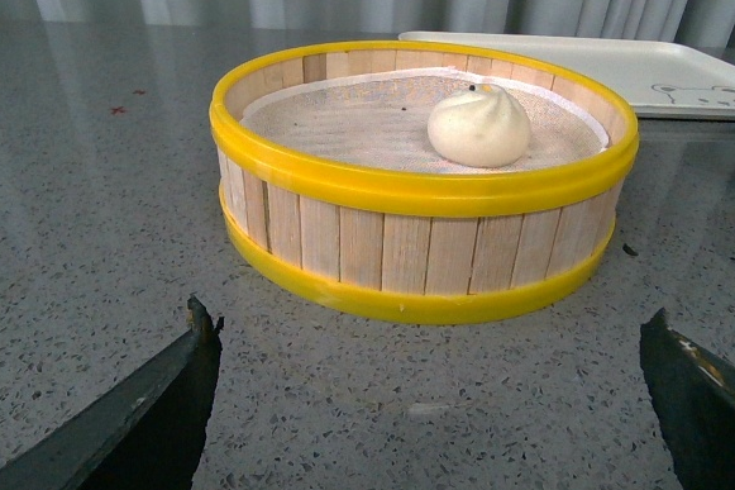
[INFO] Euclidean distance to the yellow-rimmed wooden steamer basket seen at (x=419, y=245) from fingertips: 9 centimeters
